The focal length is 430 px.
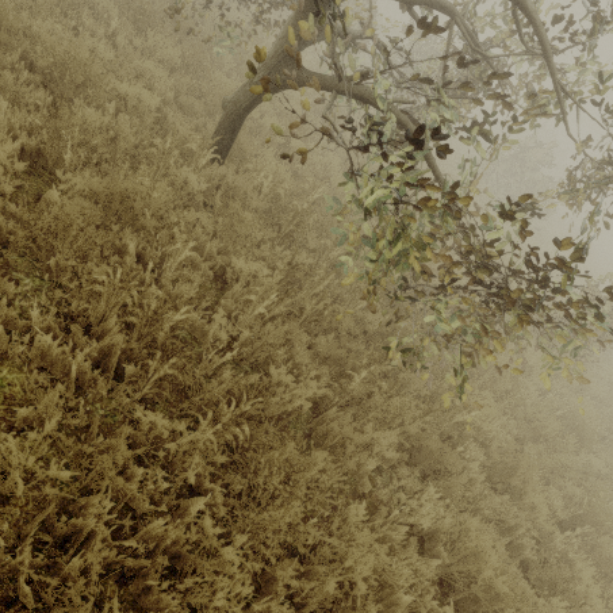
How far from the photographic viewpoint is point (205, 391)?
12.1 feet

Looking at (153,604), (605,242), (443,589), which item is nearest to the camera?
(153,604)

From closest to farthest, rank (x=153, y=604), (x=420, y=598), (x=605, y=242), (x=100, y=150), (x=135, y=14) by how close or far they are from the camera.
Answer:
1. (x=153, y=604)
2. (x=420, y=598)
3. (x=100, y=150)
4. (x=135, y=14)
5. (x=605, y=242)

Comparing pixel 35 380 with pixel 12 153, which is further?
pixel 12 153

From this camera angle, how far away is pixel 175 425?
3055 millimetres

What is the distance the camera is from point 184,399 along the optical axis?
143 inches

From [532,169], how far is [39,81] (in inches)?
718

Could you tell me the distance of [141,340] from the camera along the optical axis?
132 inches

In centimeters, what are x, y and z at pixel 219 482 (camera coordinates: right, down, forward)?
(-64, 130, 309)

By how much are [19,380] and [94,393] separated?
0.48 m

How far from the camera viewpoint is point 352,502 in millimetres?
4019

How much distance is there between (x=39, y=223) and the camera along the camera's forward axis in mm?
3292

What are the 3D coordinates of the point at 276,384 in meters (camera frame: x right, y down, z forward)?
(-0.30, 0.79, 4.26)

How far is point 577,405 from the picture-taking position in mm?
7949

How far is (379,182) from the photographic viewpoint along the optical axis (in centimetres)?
349

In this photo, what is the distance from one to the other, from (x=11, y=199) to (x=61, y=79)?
6.60 ft

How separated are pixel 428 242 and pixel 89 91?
421cm

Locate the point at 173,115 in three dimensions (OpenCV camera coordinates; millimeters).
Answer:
(-1977, -2803, 6532)

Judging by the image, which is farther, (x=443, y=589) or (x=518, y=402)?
(x=518, y=402)

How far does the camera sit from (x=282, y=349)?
4189 mm

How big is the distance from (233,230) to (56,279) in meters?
2.04

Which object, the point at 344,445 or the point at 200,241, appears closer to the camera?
the point at 344,445

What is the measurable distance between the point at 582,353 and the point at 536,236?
1073cm
